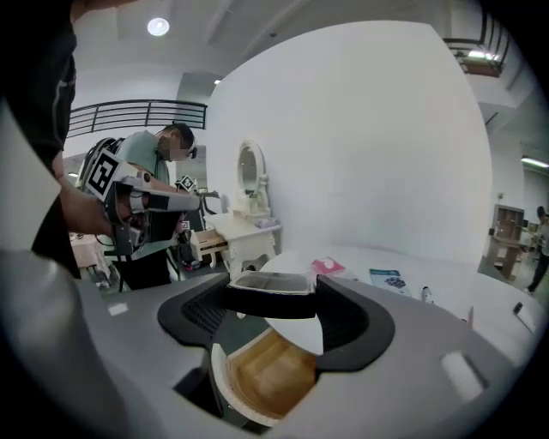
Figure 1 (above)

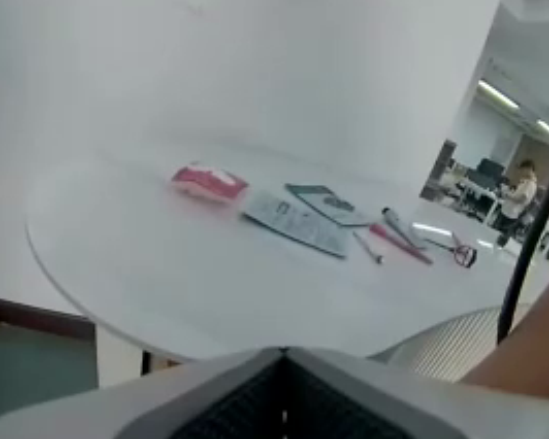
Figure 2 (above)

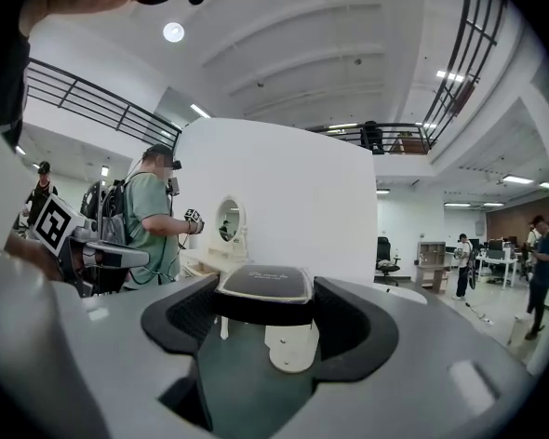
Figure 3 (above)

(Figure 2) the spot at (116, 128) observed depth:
65.0cm.
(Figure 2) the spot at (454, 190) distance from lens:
446.9cm.
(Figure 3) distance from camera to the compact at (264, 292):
8.9cm.
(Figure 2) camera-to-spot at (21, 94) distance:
56.1cm.
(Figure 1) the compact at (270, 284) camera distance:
9.5cm.
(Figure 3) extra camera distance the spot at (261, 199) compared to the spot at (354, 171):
41.2cm.
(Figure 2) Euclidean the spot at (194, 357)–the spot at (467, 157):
557.9cm.
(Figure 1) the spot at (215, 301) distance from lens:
7.7cm.
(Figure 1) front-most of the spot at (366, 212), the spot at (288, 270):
The spot at (288, 270).
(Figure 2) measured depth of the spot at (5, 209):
67.4cm.
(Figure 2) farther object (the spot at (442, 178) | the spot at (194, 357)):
The spot at (442, 178).
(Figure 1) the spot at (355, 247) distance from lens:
57.5cm.
